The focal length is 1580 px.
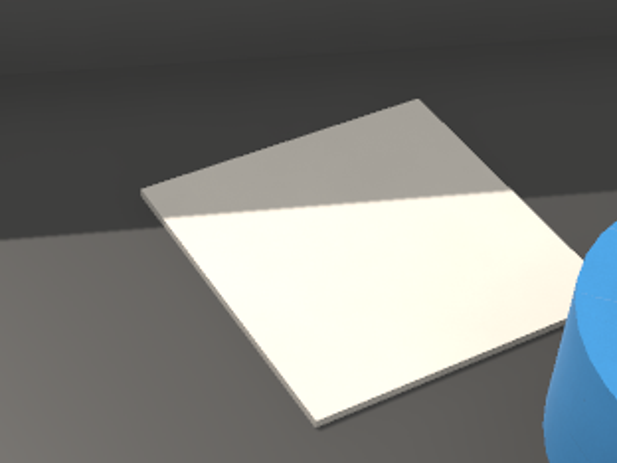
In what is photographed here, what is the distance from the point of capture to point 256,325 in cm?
46.1

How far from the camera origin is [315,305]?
0.47m

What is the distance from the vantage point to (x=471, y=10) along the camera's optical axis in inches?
22.30

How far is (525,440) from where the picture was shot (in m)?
0.44

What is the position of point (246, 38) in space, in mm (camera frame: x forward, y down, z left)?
(554, -68, 22)

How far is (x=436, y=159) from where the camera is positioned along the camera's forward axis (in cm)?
52.3

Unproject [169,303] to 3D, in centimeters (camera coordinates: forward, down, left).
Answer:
(46.9, 2.1, 4.1)

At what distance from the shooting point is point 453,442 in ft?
1.44

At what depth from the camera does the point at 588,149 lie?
537 mm

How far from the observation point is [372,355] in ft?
1.50

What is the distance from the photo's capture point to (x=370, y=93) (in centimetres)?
55.1
